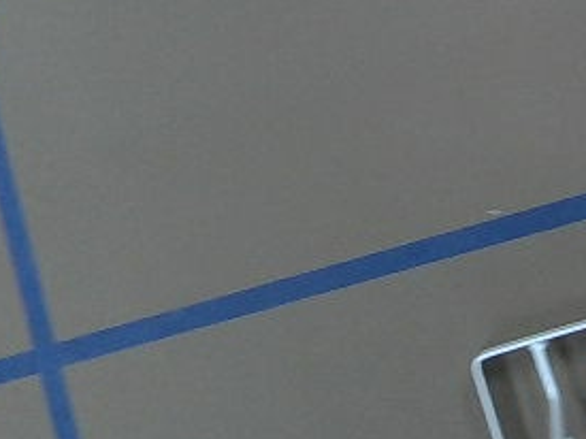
depth from camera for pixel [348, 297]
1. 69.0 centimeters 2. 24.5 centimeters 3. 41.1 centimeters 4. 115.9 centimeters
3
what is distance of pixel [243, 86] to the camera
1. 12.8 centimeters 2. 42.2 centimeters 3. 23.2 centimeters
2
Along the viewing direction, how far away is pixel [94, 348]?
1. 43.6 centimeters 2. 234.8 centimeters 3. 134.0 centimeters 4. 76.4 centimeters
1
Pixel [290, 433] — depth?
1. 28.8 centimeters 2. 41.6 centimeters
2
Range to pixel [295, 297]?
1. 41.6 centimeters 2. 59.8 centimeters
1
